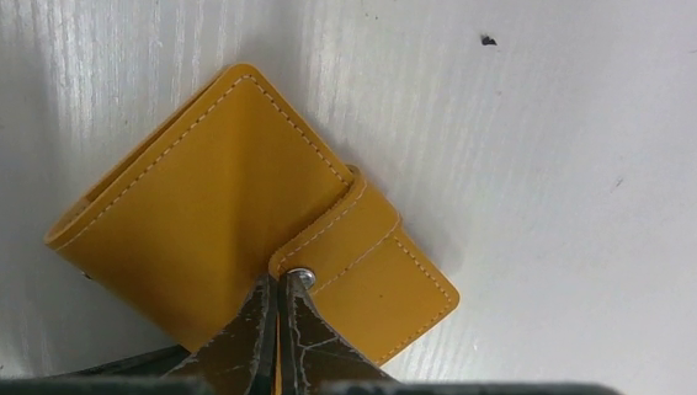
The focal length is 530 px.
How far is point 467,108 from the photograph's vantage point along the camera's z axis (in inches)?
6.30

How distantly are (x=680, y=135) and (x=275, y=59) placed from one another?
0.427 ft

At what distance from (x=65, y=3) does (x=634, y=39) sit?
0.153 m

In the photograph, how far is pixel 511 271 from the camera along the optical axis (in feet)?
0.629

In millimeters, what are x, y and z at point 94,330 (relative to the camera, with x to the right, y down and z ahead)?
(-84, 44, 165)

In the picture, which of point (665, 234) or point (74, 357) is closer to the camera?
point (74, 357)

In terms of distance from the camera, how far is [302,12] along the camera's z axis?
137mm

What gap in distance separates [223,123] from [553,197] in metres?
0.110

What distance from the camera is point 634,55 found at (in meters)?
0.164

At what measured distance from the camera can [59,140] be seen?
136mm

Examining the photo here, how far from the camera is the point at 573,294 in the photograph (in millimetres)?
203

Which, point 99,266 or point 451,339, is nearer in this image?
point 99,266

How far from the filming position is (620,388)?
0.769ft

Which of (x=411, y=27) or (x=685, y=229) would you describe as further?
(x=685, y=229)

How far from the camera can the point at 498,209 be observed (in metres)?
0.178

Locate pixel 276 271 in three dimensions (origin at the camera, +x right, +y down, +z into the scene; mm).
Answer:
(-21, 21, 151)

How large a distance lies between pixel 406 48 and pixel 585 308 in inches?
4.89
